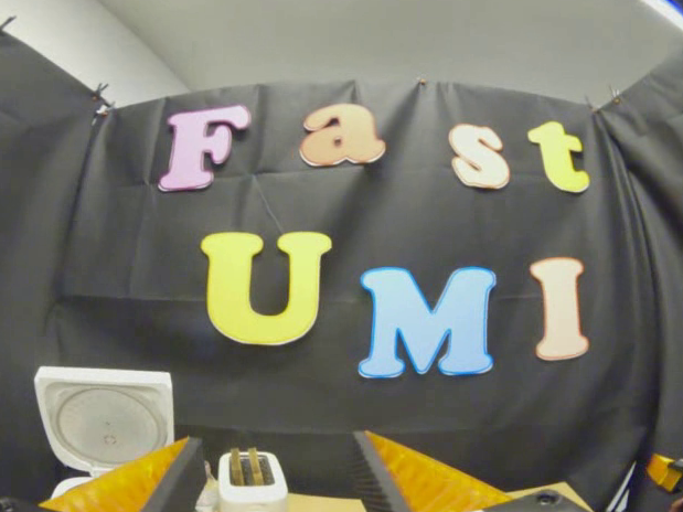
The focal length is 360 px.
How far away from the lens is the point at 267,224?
3.252 ft

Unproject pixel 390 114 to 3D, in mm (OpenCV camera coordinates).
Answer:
(174, -518, 1056)

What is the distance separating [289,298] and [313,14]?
8.108 ft

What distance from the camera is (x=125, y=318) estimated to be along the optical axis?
0.899m

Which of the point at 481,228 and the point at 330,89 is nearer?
the point at 481,228

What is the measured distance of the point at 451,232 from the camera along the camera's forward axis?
3.093 feet

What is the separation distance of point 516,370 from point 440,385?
0.740 feet

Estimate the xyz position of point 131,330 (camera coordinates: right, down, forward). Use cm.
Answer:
(-61.9, 25.0, 89.2)

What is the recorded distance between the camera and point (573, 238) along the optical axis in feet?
2.914

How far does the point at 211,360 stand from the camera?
2.925ft

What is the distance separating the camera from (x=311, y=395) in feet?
2.882

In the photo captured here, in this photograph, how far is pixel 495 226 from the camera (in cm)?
93.0

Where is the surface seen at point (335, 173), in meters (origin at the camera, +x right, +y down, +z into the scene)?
(-0.010, -0.276, 1.022)

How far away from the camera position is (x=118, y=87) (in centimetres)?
188.9

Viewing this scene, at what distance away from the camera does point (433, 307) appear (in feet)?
2.980

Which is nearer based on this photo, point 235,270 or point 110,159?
point 235,270

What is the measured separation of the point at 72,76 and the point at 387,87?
1229 mm

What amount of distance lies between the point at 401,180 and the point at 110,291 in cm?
96.2

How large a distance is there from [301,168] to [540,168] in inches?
29.53

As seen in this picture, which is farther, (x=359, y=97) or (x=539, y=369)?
(x=359, y=97)

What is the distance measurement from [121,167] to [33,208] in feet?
1.212
